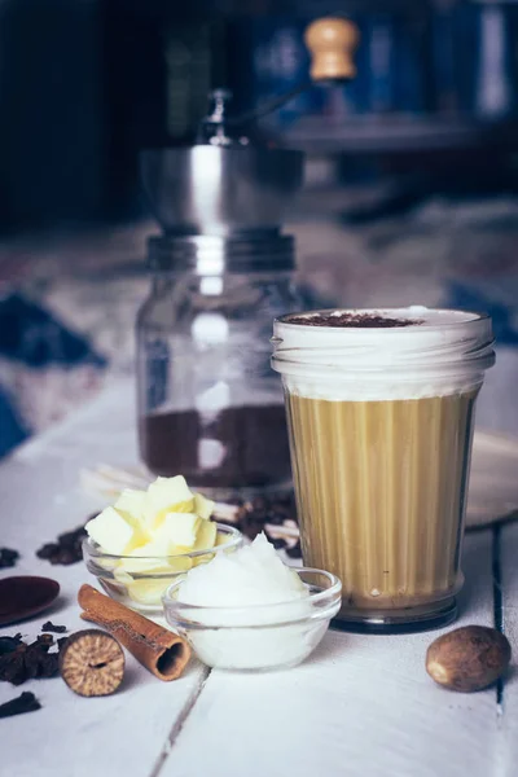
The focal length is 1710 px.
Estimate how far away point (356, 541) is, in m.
0.61
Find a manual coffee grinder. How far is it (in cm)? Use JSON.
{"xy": [223, 294], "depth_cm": 80.7}
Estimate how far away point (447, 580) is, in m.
0.61
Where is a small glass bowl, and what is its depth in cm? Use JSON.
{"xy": [258, 626], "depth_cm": 55.1}
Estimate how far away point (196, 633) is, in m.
0.56
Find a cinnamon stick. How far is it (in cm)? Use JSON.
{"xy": [136, 633], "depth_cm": 58.2}
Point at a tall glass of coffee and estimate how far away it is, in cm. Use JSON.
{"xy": [383, 453], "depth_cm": 59.7}
